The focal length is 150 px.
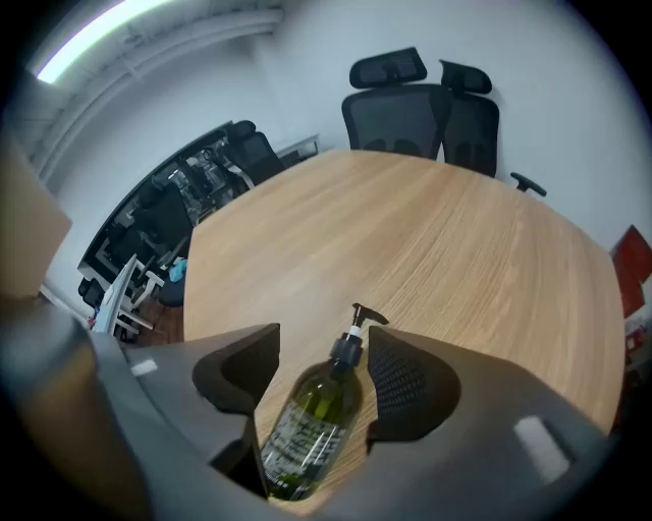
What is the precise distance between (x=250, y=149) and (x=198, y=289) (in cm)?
123.7

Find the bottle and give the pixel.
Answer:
(316, 407)

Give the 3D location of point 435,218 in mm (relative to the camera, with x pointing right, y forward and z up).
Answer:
(181, 223, 65)

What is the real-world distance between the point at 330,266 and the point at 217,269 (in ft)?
0.831

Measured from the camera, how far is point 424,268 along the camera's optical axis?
177 mm

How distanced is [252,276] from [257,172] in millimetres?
1194

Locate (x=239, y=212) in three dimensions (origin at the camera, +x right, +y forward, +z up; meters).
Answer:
(-0.282, 0.447, 0.146)

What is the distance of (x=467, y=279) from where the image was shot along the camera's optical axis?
0.486 ft

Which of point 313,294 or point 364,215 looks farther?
point 364,215

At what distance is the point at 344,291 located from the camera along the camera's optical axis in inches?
7.48

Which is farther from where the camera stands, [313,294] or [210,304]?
[210,304]

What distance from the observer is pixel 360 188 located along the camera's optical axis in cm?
34.1

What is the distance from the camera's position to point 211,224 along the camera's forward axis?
469 millimetres

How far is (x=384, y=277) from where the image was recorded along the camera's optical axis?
187 millimetres

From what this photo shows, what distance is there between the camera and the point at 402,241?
0.700 ft

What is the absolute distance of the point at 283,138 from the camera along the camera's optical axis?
1642 mm

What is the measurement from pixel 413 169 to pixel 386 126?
1.130 feet

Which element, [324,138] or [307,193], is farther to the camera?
[324,138]
